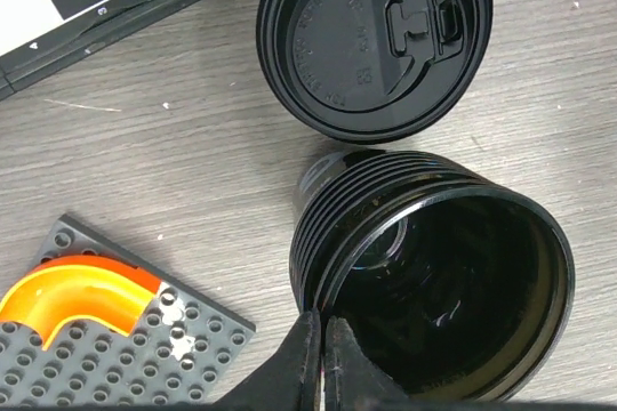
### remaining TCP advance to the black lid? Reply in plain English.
Moving straight along its axis, the tool tip reaches the level of the black lid after 114 mm.

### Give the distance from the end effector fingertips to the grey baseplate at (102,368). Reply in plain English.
The distance separating the grey baseplate at (102,368) from the fingertips is 208 mm.

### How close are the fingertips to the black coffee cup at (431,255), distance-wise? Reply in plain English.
The black coffee cup at (431,255) sits 80 mm from the gripper's fingertips.

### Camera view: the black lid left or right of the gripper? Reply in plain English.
To grasp the black lid, the jaws have to slide right.

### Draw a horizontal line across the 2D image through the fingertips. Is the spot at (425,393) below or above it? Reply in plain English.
The spot at (425,393) appears below the fingertips in the 2D image.

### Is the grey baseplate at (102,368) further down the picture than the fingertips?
Yes.

